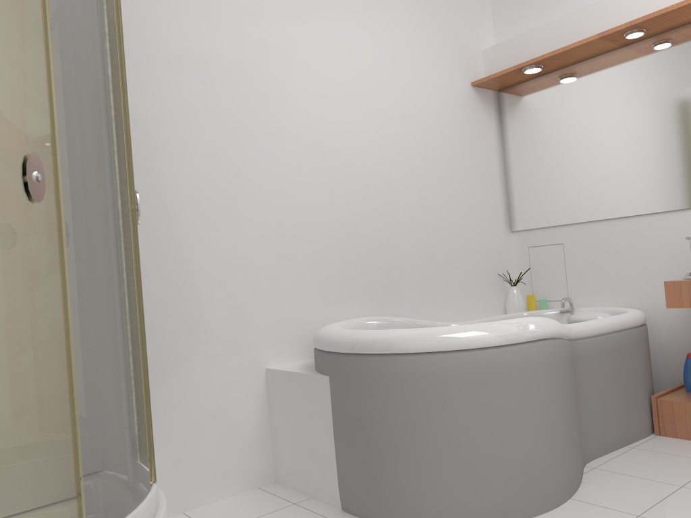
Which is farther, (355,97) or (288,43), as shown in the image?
(355,97)

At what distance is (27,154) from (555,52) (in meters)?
2.73

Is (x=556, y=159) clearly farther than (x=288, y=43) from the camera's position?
Yes

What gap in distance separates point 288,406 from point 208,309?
51cm

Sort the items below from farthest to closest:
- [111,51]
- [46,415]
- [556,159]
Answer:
[556,159], [111,51], [46,415]

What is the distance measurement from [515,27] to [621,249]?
1499 millimetres

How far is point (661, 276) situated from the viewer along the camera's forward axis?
305 centimetres

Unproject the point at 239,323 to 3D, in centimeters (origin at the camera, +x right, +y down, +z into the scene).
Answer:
(-44, 27, 251)

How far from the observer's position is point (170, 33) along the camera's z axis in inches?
94.8

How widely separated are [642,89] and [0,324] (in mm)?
3073

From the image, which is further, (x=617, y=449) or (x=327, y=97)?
(x=327, y=97)

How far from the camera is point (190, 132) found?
243 centimetres

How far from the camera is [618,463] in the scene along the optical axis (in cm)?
244

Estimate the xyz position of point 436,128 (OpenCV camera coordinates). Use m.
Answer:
(0.51, -0.74, 3.37)

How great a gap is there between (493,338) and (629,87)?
1908 millimetres

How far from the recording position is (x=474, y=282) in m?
3.47

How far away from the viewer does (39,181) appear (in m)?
1.28

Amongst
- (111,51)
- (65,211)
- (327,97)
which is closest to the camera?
(111,51)

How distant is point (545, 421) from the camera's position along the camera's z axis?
2047 mm

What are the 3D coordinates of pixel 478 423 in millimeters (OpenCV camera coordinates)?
(433, 539, 1955)

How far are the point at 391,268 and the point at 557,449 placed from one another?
127cm

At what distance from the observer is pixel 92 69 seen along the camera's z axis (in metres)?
2.08

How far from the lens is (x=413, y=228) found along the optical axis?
3193mm
